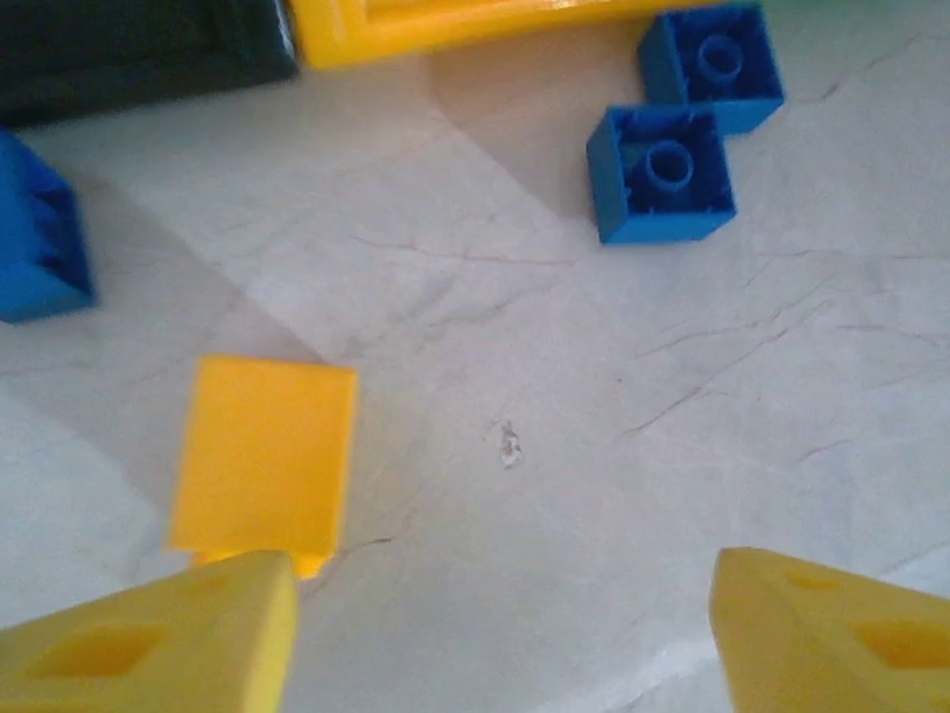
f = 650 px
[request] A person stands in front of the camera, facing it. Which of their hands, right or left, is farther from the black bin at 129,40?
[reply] Left
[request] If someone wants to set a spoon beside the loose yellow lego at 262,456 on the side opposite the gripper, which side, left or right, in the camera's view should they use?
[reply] Left
